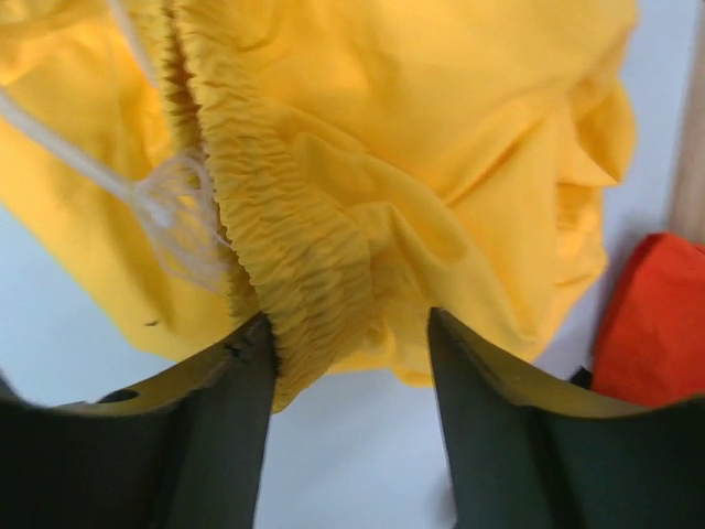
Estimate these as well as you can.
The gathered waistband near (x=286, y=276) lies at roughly 132mm from the camera.
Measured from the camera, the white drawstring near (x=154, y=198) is 135mm away.
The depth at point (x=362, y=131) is 172mm.
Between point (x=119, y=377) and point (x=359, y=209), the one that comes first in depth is point (x=359, y=209).
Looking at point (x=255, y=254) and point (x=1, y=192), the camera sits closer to point (x=255, y=254).
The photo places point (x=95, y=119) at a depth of 155mm.
